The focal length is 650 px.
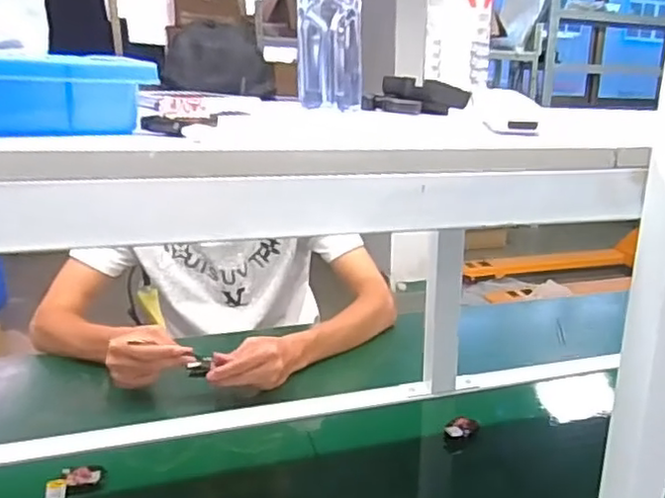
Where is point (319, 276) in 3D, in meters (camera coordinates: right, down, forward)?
(-0.017, 0.061, 1.346)

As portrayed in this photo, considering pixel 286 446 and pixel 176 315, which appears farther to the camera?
pixel 176 315

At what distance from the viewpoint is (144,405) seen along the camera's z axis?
0.969 metres

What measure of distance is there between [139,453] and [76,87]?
60.5 centimetres

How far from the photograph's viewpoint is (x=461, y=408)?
3.065 ft

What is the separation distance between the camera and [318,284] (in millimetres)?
1347

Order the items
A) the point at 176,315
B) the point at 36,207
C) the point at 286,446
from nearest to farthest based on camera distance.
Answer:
the point at 36,207 < the point at 286,446 < the point at 176,315

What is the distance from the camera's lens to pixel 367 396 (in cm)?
92.3

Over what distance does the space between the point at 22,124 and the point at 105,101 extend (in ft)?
0.158

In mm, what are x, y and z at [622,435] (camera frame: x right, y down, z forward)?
(242, 156, 497)

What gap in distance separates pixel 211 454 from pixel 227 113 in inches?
21.35

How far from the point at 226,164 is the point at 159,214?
0.163ft

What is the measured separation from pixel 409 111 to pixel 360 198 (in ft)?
0.901

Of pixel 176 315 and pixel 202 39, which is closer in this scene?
pixel 202 39

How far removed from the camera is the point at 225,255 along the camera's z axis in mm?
1186

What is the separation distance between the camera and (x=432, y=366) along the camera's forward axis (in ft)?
2.982

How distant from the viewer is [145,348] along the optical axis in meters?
0.895

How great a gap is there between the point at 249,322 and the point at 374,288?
0.248 meters

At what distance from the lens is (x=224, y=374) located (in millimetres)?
899

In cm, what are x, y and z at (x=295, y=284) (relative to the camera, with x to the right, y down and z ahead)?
(-6.1, 7.3, 127.2)

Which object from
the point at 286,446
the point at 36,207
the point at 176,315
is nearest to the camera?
the point at 36,207

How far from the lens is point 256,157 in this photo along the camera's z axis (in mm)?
398
